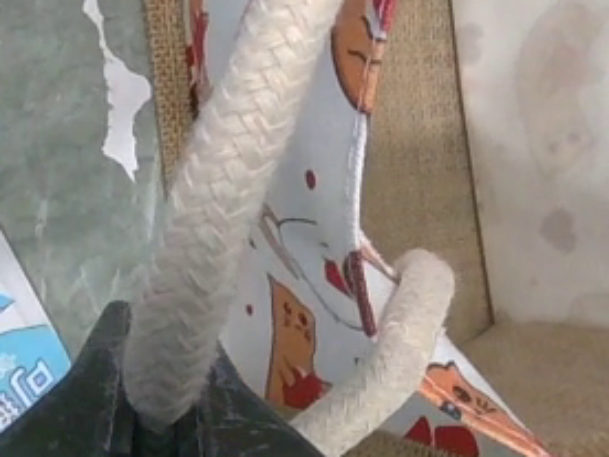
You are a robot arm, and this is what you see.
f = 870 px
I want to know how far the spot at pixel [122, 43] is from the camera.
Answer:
0.266 metres.
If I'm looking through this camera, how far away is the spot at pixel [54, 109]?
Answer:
0.253 metres, roughly.
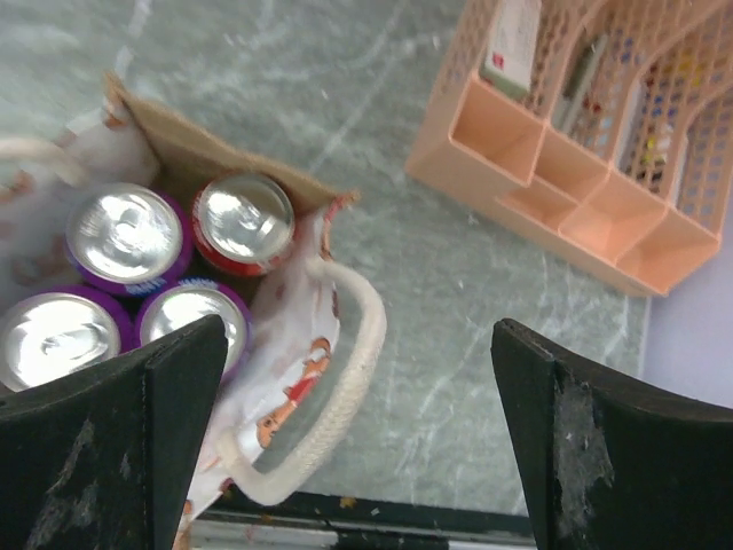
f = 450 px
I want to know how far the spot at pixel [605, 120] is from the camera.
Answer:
0.451 metres.
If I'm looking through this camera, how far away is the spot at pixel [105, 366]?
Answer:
0.100 metres, roughly.
